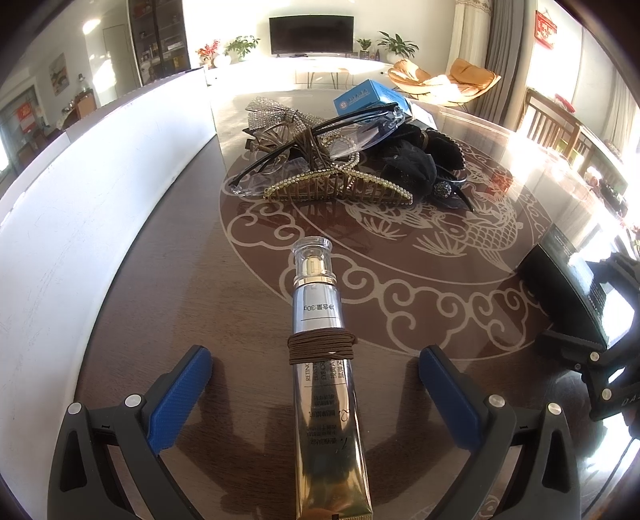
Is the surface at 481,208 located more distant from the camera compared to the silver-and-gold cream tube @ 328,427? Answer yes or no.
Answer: Yes.
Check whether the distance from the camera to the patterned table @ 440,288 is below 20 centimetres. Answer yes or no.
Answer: Yes.
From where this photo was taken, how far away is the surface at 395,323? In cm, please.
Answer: Roughly 12.5 centimetres.
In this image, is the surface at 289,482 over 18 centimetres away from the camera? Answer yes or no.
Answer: No.
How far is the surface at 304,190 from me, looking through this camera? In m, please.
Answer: Roughly 0.169 metres.
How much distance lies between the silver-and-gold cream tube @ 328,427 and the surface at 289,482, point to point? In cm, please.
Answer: Roughly 4.2 centimetres.
